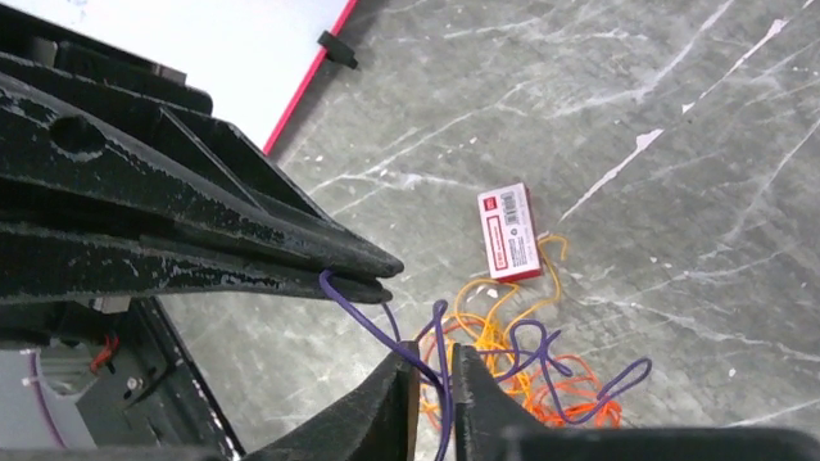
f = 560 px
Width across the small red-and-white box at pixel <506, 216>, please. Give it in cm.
Probably around 3.9 cm.
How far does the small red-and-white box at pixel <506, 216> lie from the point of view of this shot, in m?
I'd estimate 0.426 m.
